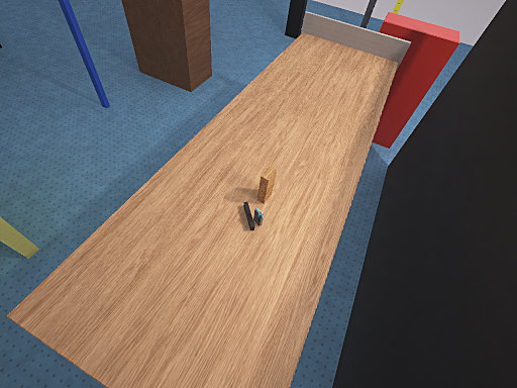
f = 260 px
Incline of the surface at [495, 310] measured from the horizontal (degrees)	90
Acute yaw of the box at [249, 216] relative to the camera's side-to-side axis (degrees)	75
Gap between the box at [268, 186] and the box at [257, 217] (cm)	5.6
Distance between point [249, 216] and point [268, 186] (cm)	9.8
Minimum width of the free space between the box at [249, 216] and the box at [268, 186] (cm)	3.7
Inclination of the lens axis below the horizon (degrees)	52
